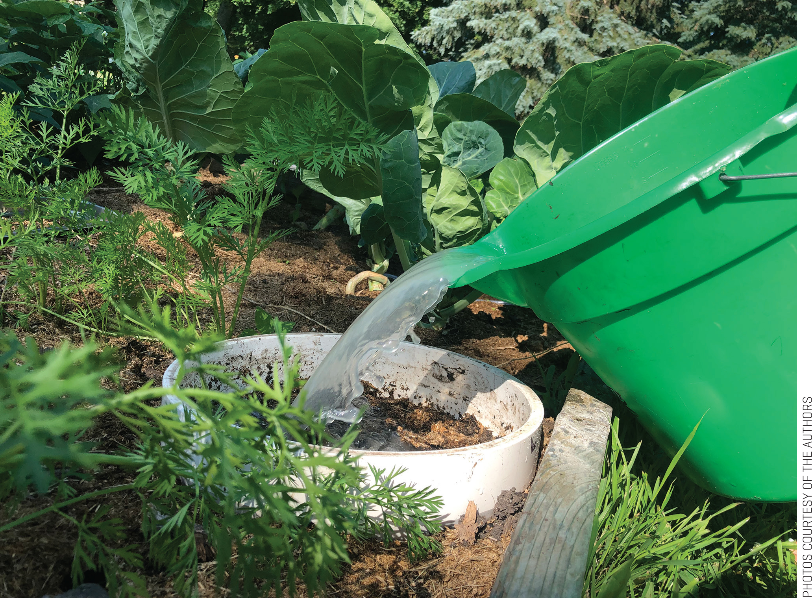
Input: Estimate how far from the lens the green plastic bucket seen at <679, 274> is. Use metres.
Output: 0.474 metres
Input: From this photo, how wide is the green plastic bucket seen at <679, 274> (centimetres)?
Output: 25.6 centimetres
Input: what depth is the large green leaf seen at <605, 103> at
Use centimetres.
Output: 75.0 centimetres
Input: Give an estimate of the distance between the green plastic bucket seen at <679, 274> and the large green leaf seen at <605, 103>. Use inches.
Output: 13.0 inches
